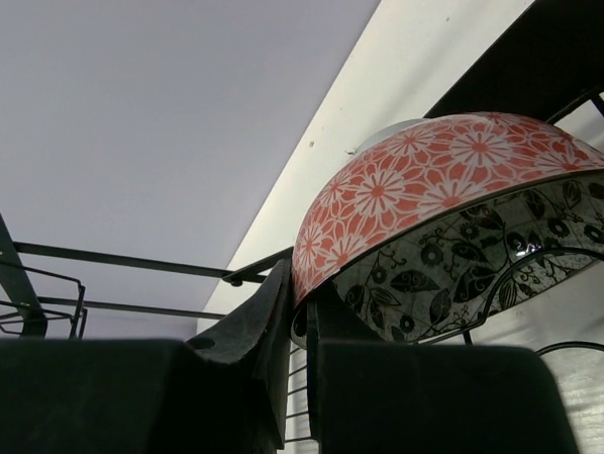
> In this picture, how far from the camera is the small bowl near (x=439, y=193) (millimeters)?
around 90 mm
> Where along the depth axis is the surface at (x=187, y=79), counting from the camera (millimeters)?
around 432 mm
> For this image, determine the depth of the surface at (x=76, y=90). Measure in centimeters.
around 43.6 cm
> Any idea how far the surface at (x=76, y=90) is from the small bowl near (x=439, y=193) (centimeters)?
around 46.6 cm
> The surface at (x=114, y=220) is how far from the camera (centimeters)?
around 64.2 cm
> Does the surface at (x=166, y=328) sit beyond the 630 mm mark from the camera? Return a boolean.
true
